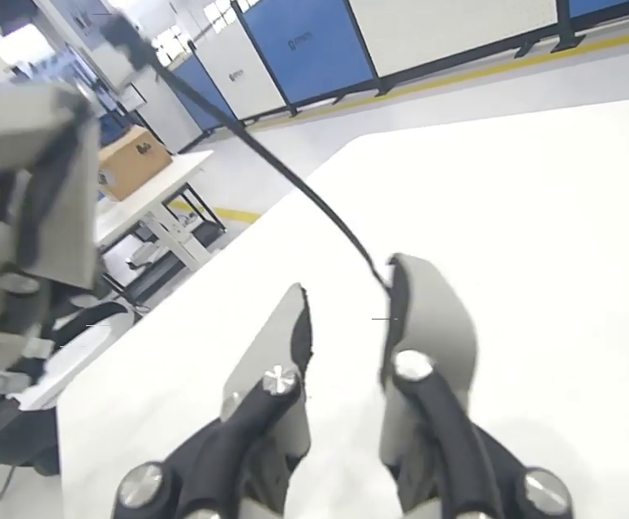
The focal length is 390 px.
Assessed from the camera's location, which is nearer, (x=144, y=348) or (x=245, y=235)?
(x=144, y=348)

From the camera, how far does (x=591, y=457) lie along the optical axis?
0.480ft

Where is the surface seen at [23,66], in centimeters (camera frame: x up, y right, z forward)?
(207.5, -313.4, 453.2)

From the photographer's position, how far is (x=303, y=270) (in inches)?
15.67

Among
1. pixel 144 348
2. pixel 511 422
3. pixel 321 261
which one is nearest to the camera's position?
pixel 511 422

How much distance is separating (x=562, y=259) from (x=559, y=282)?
0.022m

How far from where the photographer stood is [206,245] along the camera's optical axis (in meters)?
2.246

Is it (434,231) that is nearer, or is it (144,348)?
(434,231)

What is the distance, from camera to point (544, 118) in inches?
14.84

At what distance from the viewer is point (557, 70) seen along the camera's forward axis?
5.869 feet

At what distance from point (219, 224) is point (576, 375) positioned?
219.5 centimetres

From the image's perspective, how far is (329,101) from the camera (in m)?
3.442

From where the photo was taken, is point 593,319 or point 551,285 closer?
point 593,319

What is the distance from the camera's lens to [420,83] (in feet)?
8.654

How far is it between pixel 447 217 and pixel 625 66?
6.213ft

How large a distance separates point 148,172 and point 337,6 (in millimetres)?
2103

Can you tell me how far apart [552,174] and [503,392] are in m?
0.213

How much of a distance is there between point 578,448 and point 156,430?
1.044 ft

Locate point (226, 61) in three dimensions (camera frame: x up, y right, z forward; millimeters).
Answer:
(1990, -842, 4004)

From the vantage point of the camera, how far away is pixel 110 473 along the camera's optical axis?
12.14 inches

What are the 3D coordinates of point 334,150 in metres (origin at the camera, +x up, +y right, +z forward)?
(0.711, 0.170, 2.494)

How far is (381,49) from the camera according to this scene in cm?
278.8

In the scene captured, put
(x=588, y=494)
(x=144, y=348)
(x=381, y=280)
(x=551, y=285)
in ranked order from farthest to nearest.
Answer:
(x=144, y=348) → (x=381, y=280) → (x=551, y=285) → (x=588, y=494)
